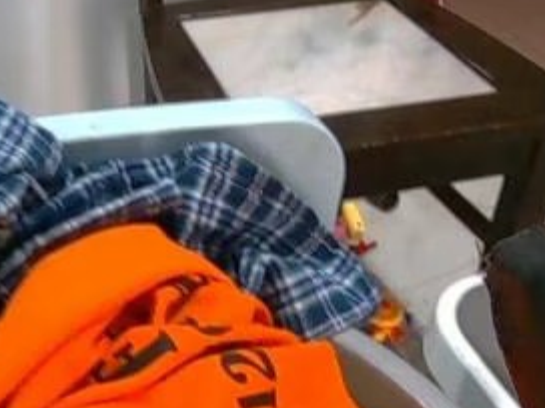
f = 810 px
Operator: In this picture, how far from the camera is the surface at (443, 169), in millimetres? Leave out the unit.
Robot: 843
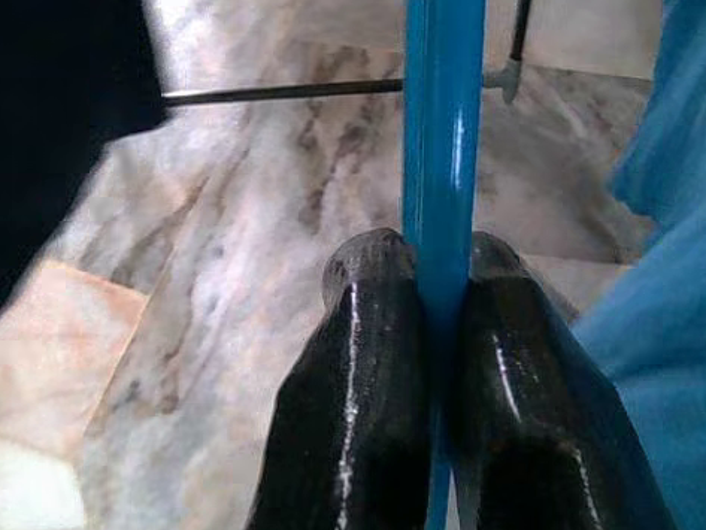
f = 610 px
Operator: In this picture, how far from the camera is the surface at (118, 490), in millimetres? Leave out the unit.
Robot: 681
